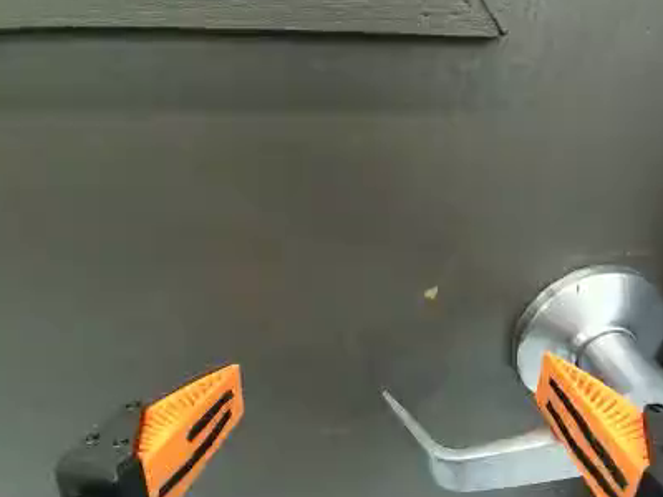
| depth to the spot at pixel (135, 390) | 250 mm |
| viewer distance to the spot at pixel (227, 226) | 217 mm |
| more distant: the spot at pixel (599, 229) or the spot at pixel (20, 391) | The spot at pixel (20, 391) |
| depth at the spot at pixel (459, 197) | 208 mm |
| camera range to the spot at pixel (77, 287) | 230 mm |
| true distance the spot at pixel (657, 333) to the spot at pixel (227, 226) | 260 mm |
